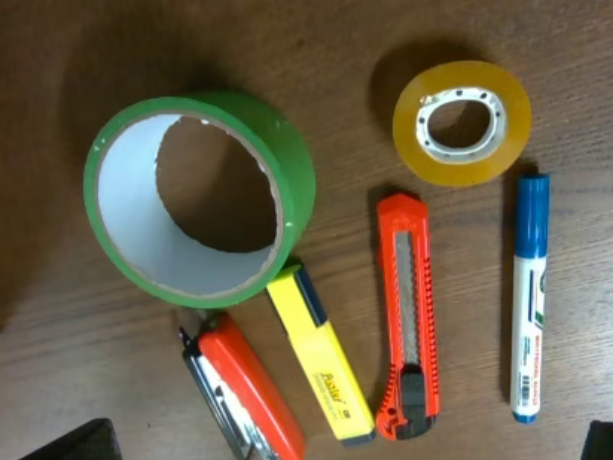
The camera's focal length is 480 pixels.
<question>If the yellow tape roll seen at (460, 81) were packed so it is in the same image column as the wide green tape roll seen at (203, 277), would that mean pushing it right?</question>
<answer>no</answer>
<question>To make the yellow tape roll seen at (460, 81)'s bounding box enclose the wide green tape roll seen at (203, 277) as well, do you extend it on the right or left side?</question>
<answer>left</answer>
